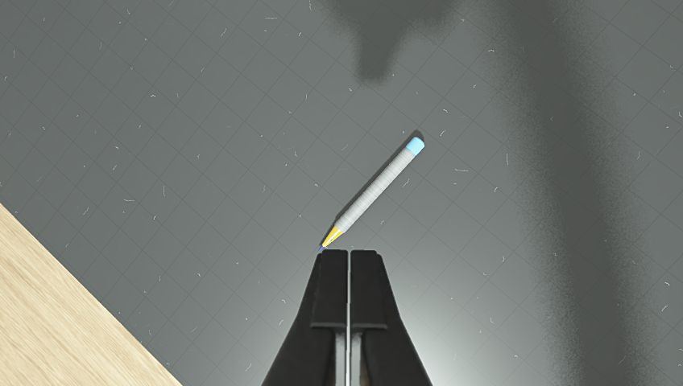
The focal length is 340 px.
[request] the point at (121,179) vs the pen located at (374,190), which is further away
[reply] the point at (121,179)
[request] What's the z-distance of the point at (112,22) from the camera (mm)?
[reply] 277 millimetres
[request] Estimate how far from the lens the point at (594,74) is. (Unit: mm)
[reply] 229 millimetres
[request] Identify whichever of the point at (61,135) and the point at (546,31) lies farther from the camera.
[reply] the point at (61,135)
